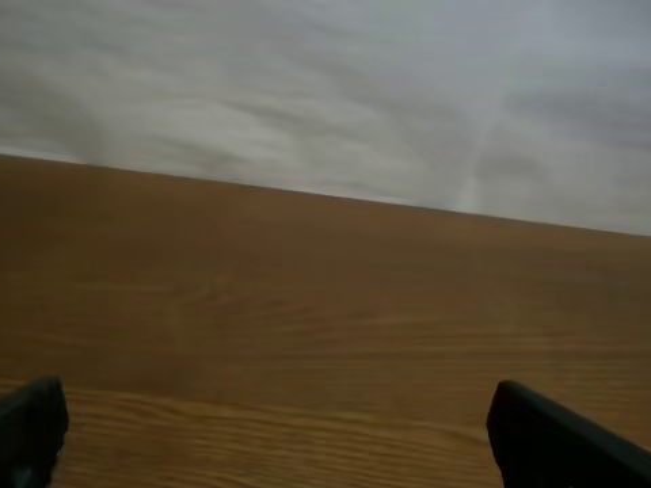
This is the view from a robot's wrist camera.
(1) Could you check if the point at (148, 204) is closer to the camera than 1000 millimetres?
Solution: yes
(2) distance camera the point at (33, 191)
Give it in millimetres. Number only.
Solution: 506
(3) How far does the camera sit from the point at (597, 274) in millimetres? Number only.
Solution: 573
(4) From this vantage point, how far off is the point at (178, 433) in millimetres? Number only.
Solution: 273
(5) What depth would a depth sensor at the camera report for the point at (455, 125) in millimetres? Number only.
Solution: 613
(6) How much farther from the viewer is the point at (175, 269) than the point at (65, 369) in millimetres? Number only.
Solution: 127
(7) Estimate the distance that separates the point at (148, 204) and the point at (178, 433). Give it in millimetres. Number only.
Solution: 335
